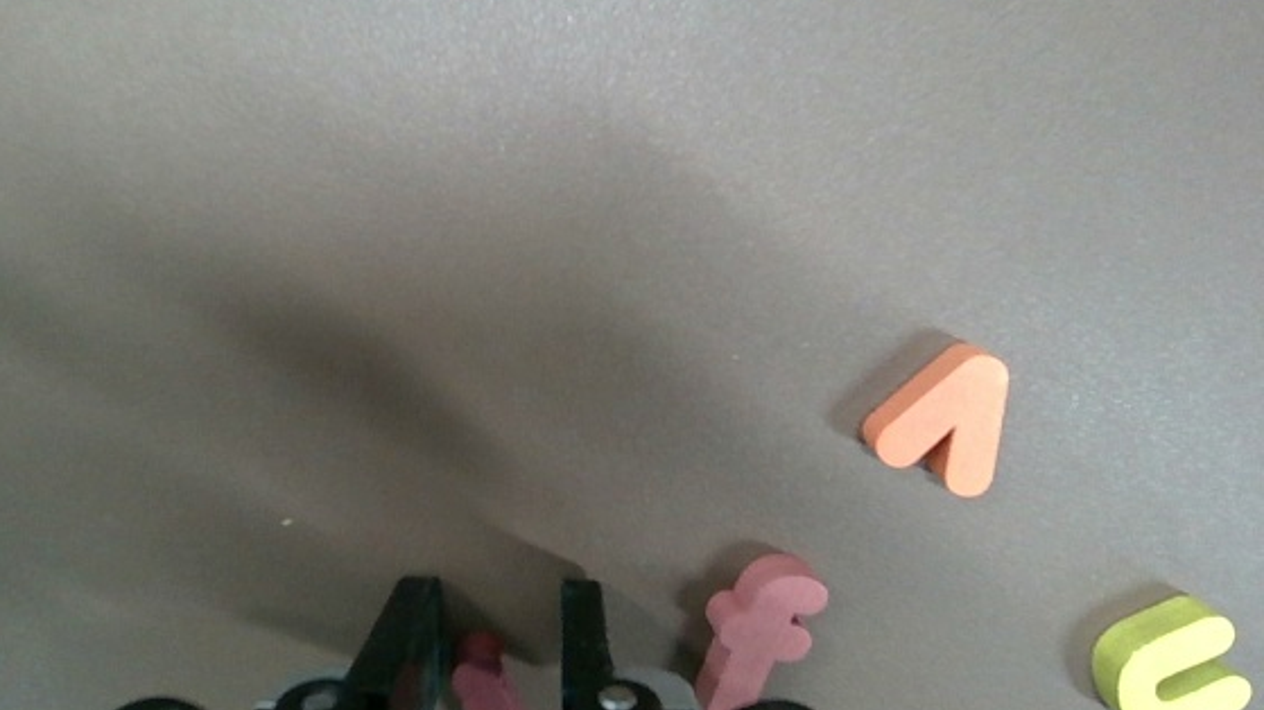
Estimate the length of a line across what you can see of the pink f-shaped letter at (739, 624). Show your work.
Real span ~ 1.6 cm
Edge pixels: (713, 595), (776, 665)
Span in pixels = sqrt((776 - 713)**2 + (665 - 595)**2) = 94 px
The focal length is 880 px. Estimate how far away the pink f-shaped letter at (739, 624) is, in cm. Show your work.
Distance = focal length * real span / span in pixels = 880 * 1.6 / 94 = 15.0 cm
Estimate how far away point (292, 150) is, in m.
0.135
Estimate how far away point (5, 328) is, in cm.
13.8
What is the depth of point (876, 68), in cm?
13.8
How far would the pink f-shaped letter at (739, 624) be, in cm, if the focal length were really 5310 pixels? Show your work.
Distance = focal length * real span / span in pixels = 5310 * 1.6 / 94 = 90.4 cm
